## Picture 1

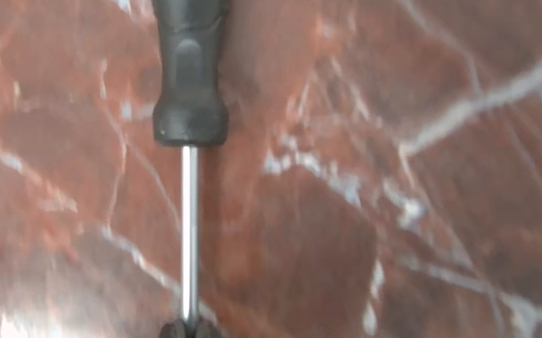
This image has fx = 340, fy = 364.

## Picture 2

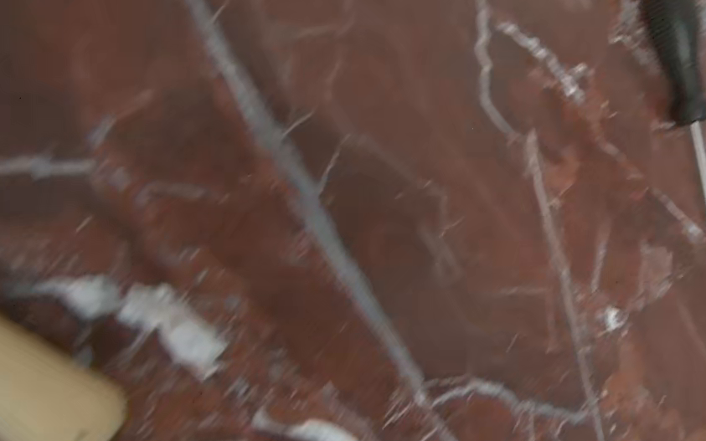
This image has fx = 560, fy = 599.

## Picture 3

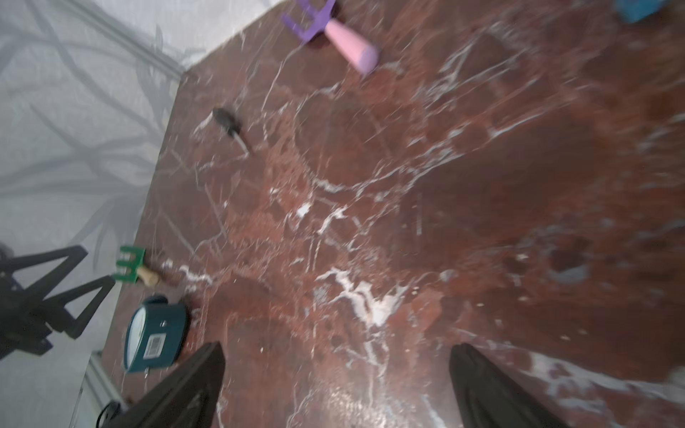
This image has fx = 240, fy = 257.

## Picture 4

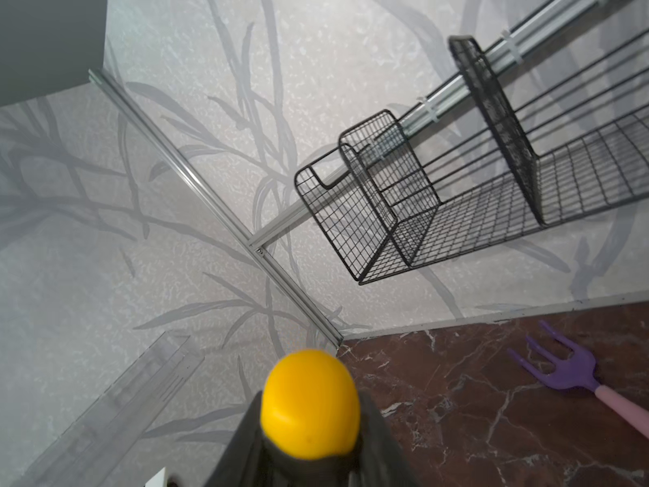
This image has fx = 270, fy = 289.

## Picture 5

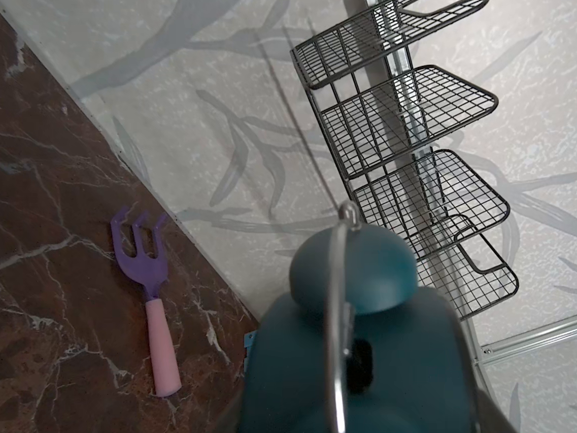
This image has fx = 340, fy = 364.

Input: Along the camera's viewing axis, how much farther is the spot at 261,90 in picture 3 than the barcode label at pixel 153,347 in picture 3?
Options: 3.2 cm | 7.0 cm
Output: 7.0 cm
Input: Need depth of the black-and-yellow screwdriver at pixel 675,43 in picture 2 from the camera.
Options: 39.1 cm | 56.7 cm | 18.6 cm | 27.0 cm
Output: 27.0 cm
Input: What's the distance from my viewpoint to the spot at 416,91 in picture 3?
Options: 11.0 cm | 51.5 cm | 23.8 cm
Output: 23.8 cm
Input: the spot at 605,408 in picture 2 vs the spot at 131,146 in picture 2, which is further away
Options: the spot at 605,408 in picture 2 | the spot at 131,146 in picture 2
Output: the spot at 605,408 in picture 2
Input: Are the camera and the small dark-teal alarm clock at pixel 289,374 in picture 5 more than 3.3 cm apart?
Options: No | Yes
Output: Yes
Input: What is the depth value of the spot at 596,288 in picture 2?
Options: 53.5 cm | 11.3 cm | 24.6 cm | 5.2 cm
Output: 24.6 cm
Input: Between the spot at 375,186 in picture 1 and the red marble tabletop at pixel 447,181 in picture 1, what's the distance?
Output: 2.0 cm
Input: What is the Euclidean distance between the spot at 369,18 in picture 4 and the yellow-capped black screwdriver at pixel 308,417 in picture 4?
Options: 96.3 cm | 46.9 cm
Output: 46.9 cm
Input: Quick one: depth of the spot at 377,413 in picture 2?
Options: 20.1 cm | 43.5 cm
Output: 20.1 cm
